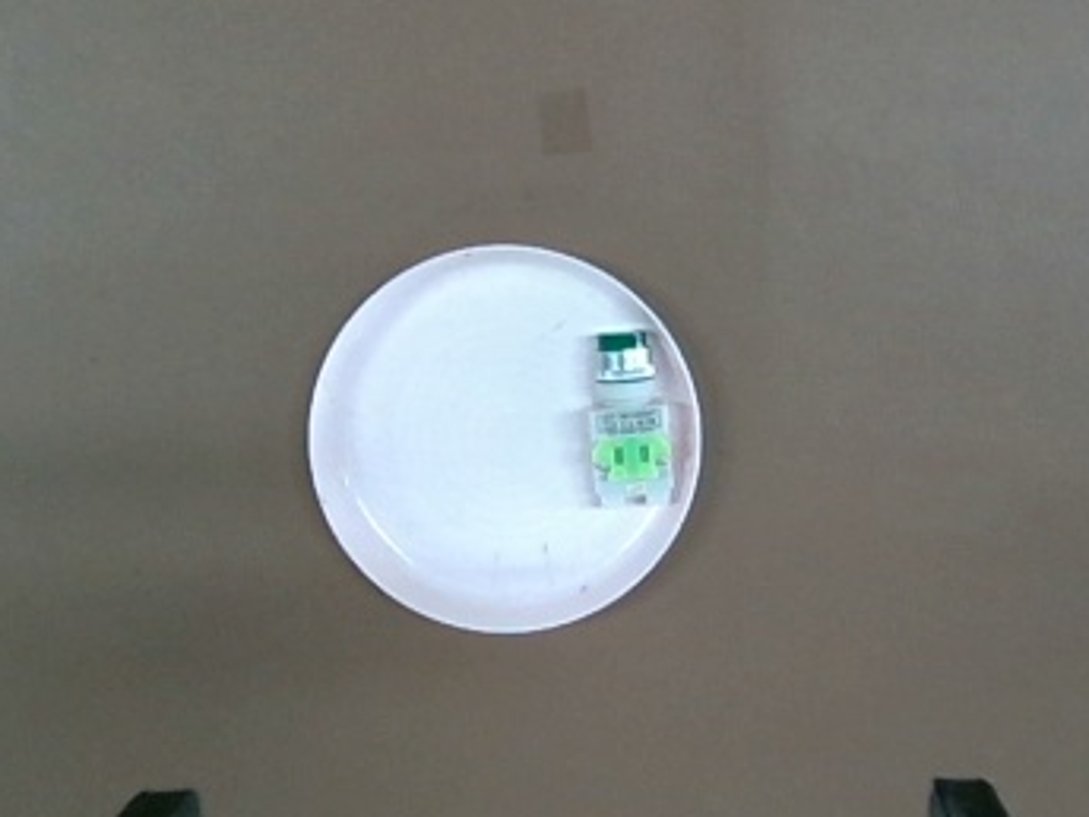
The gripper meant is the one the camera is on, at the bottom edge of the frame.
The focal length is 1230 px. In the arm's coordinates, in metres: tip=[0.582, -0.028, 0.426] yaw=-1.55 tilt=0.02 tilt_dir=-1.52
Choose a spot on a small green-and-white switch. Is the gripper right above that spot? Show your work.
Small green-and-white switch: pixel (628, 432)
Where the gripper would land: (612, 403)
Offset right in the picture ≈ 0.007 m
Offset up in the picture ≈ -0.013 m
Picture right, in the arm's axes = (cos(yaw), sin(yaw)) = (cos(-1.55), sin(-1.55)) = (0.021, -1.000)
Picture up, in the arm's axes = (-sin(yaw), cos(yaw)) = (1.000, 0.021)
Move = offset right · picture right + offset up · picture up = 0.007 · (0.021, -1.000) + (-0.013) · (1.000, 0.021) = (-0.013, -0.007) m
Goal = tip + move = (0.582, -0.028) + (-0.013, -0.007) = (0.569, -0.035) m
Distance to move = √((-0.013)² + (-0.007)²) = 0.015 m
Lined up (within 0.02 m)? 0.015 < 0.02, so yes
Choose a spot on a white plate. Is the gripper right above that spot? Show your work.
White plate: pixel (457, 492)
Where the gripper would land: (612, 403)
Offset right in the picture ≈ -0.077 m
Offset up in the picture ≈ -0.044 m
Picture right, in the arm's axes = (cos(yaw), sin(yaw)) = (cos(-1.55), sin(-1.55)) = (0.021, -1.000)
Picture up, in the arm's axes = (-sin(yaw), cos(yaw)) = (1.000, 0.021)
Move = offset right · picture right + offset up · picture up = -0.077 · (0.021, -1.000) + (-0.044) · (1.000, 0.021) = (-0.046, 0.076) m
Goal = tip + move = (0.582, -0.028) + (-0.046, 0.076) = (0.536, 0.048) m
Distance to move = √((-0.046)² + 0.076²) = 0.089 m
Lined up (within 0.02 m)? 0.089 ≥ 0.02, so no
